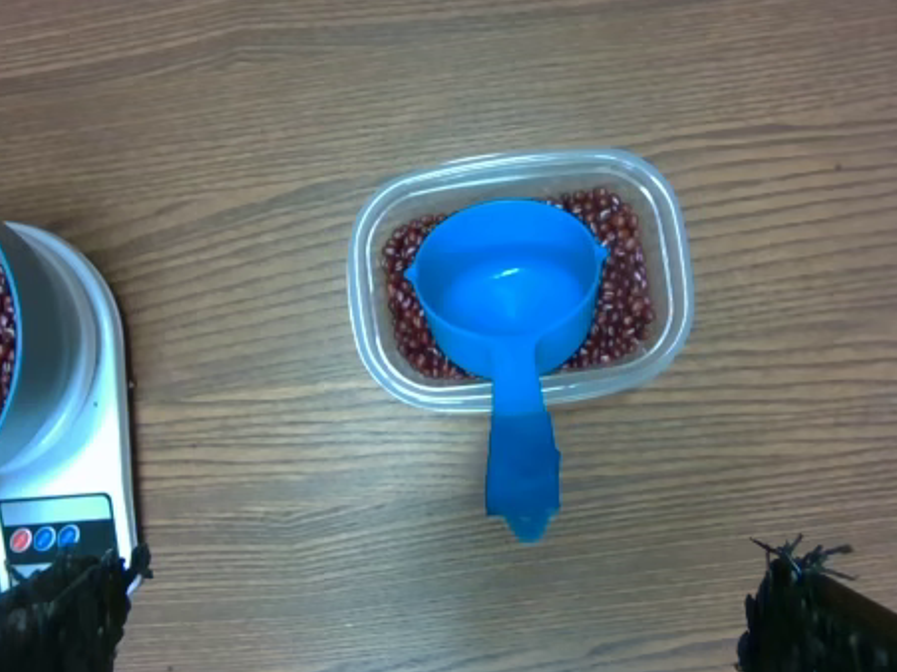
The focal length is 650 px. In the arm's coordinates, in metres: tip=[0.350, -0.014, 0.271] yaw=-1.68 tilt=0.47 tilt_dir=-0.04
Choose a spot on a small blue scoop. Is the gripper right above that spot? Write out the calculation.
Small blue scoop: at (506, 267)
Going straight down, the gripper lands at: (465, 431)
Gap right in the picture ≈ 0.021 m
Gap up in the picture ≈ 0.088 m
Picture right, in the arm's axes = (cos(yaw), sin(yaw)) = (cos(-1.68), sin(-1.68)) = (-0.109, -0.994)
Picture up, in the arm's axes = (-sin(yaw), cos(yaw)) = (0.994, -0.109)
Move = gap right × picture right + gap up × picture up = 0.021 × (-0.109, -0.994) + 0.088 × (0.994, -0.109) = (0.085, -0.030) m
Goal = tip + move = (0.350, -0.014) + (0.085, -0.030) = (0.435, -0.044) m
Length of the move = √(0.085² + (-0.030)²) = 0.090 m
Lined up (within 0.02 m)? 0.090 ≥ 0.02, so no
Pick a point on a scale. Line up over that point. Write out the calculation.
Scale: at (42, 507)
Going straight down, the gripper lands at: (465, 431)
Gap right in the picture ≈ -0.241 m
Gap up in the picture ≈ -0.046 m
Picture right, in the arm's axes = (cos(yaw), sin(yaw)) = (cos(-1.68), sin(-1.68)) = (-0.109, -0.994)
Picture up, in the arm's axes = (-sin(yaw), cos(yaw)) = (0.994, -0.109)
Move = gap right × picture right + gap up × picture up = -0.241 × (-0.109, -0.994) + (-0.046) × (0.994, -0.109) = (-0.019, 0.245) m
Goal = tip + move = (0.350, -0.014) + (-0.019, 0.245) = (0.331, 0.231) m
Length of the move = √((-0.019)² + 0.245²) = 0.246 m
Lined up before moving (within 0.02 m)? 0.246 ≥ 0.02, so no
